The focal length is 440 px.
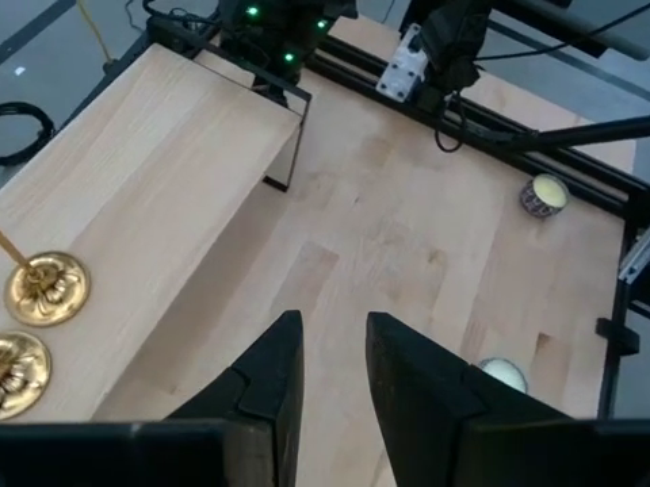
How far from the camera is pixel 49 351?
0.33 m

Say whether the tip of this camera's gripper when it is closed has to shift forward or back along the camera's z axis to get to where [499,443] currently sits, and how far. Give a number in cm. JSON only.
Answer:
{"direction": "back", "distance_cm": 5.9}

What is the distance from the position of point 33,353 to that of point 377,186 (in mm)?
484

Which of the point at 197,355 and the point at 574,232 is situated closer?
the point at 197,355

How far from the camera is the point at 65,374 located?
12.74 inches

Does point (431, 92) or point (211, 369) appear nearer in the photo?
point (211, 369)

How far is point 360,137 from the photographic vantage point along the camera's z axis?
69.2 cm

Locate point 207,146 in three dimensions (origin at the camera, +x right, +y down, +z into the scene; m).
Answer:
(-0.122, -0.100, 0.445)

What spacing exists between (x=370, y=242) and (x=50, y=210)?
1.278 feet

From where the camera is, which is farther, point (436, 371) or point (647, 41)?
point (647, 41)

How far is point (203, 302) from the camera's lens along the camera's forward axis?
20.60 inches

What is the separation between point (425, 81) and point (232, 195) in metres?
0.43

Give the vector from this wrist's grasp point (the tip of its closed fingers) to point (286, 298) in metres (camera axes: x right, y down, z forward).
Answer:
(-0.051, 0.049, 0.440)

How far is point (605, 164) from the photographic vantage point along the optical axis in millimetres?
753

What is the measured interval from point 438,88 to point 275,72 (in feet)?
0.91

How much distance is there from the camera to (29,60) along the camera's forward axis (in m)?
1.63

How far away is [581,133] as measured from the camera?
0.65 m

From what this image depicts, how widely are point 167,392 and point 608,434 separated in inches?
19.65

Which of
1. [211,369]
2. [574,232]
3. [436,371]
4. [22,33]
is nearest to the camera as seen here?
[436,371]

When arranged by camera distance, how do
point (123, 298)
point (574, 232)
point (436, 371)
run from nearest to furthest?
point (436, 371) → point (123, 298) → point (574, 232)

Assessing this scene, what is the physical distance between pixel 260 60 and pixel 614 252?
593 millimetres

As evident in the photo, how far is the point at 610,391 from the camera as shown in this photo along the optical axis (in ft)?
1.93

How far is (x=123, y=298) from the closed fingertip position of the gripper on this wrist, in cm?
30.4

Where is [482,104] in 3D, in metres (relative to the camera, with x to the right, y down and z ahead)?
(0.269, -0.239, 0.776)

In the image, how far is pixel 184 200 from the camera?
41.2cm

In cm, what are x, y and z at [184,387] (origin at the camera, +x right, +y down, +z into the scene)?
(-15.7, 16.1, 47.6)

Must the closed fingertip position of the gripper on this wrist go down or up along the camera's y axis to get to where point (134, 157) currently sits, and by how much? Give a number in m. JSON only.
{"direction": "up", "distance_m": 0.106}
